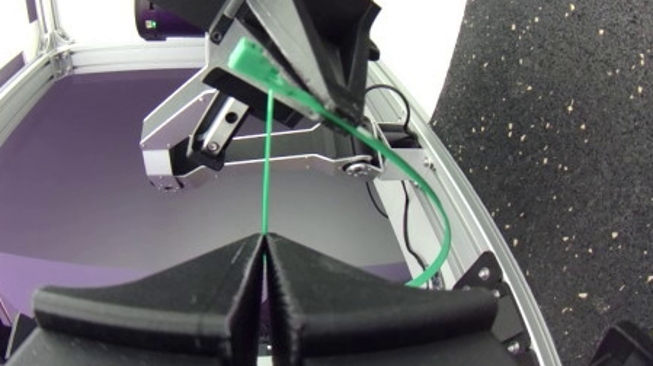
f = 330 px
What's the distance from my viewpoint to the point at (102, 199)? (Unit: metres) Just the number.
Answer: 1.310
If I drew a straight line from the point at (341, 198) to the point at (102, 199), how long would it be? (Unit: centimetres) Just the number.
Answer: 115.9
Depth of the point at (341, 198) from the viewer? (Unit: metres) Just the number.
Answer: 1.601
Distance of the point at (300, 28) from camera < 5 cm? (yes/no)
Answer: No
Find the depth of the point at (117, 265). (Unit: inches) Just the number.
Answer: 47.1
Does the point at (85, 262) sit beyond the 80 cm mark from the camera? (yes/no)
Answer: Yes
